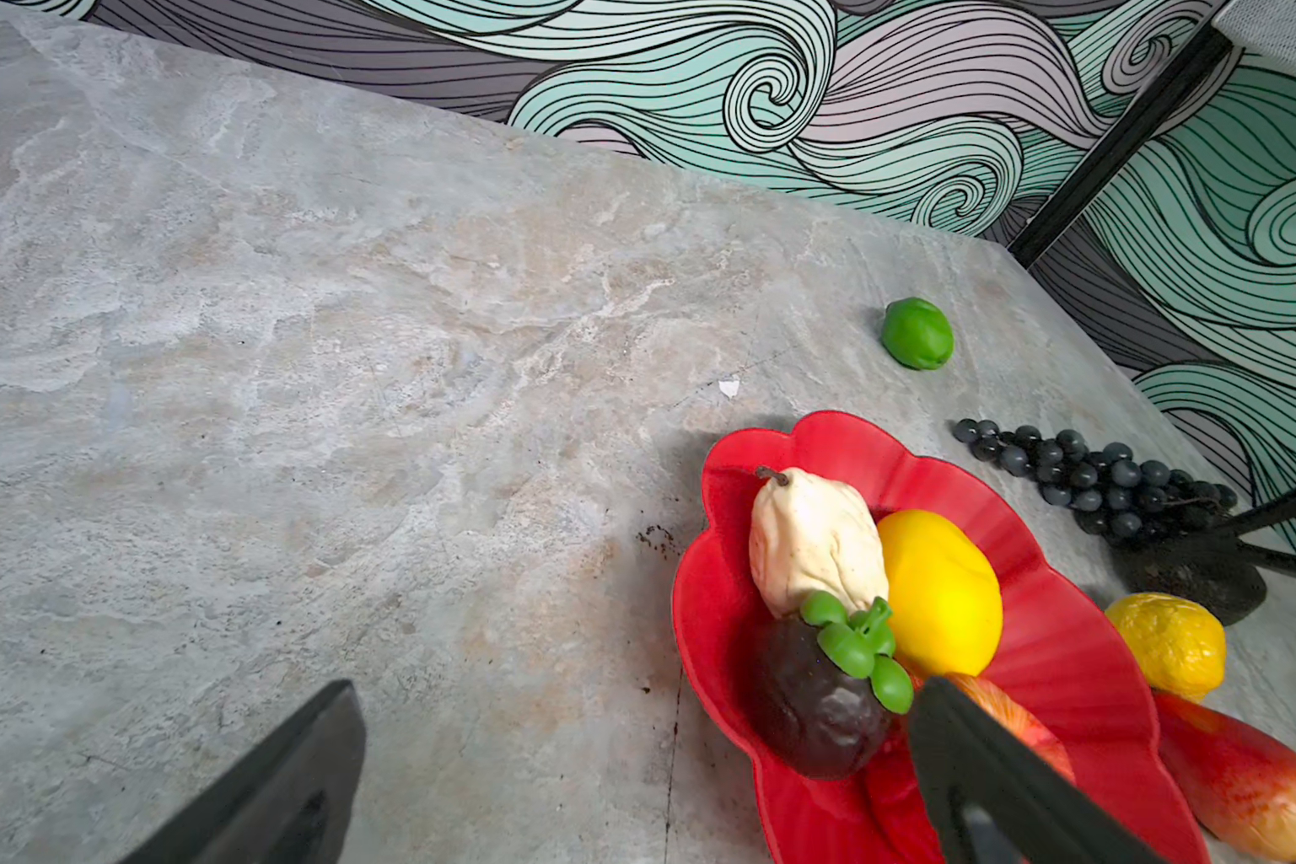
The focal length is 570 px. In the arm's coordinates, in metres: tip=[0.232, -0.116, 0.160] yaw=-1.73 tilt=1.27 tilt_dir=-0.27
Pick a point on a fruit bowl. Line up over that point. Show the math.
Fruit bowl: pixel (1067, 668)
Spot straight below the gripper: (486, 857)
Error right in the picture: about 0.289 m
Error up in the picture: about 0.078 m
Picture right, in the arm's axes = (cos(yaw), sin(yaw)) = (cos(-1.73), sin(-1.73)) = (-0.159, -0.987)
Picture up, in the arm's axes = (-sin(yaw), cos(yaw)) = (0.987, -0.159)
Move = error right * picture right + error up * picture up = 0.289 * (-0.159, -0.987) + 0.078 * (0.987, -0.159) = (0.031, -0.298) m
Target = tip + move = (0.232, -0.116) + (0.031, -0.298) = (0.263, -0.414) m
Length of the move = sqrt(0.031^2 + (-0.298)^2) = 0.300 m
Lined up before moving (within 0.02 m)? 0.300 >= 0.02, so no
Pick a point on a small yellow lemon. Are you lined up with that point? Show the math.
Small yellow lemon: pixel (1174, 633)
Spot straight below the gripper: (486, 857)
Error right in the picture: about 0.372 m
Error up in the picture: about 0.099 m
Picture right, in the arm's axes = (cos(yaw), sin(yaw)) = (cos(-1.73), sin(-1.73)) = (-0.159, -0.987)
Picture up, in the arm's axes = (-sin(yaw), cos(yaw)) = (0.987, -0.159)
Move = error right * picture right + error up * picture up = 0.372 * (-0.159, -0.987) + 0.099 * (0.987, -0.159) = (0.039, -0.383) m
Target = tip + move = (0.232, -0.116) + (0.039, -0.383) = (0.271, -0.499) m
Length of the move = sqrt(0.039^2 + (-0.383)^2) = 0.385 m
Lined up (within 0.02 m)? 0.385 >= 0.02, so no
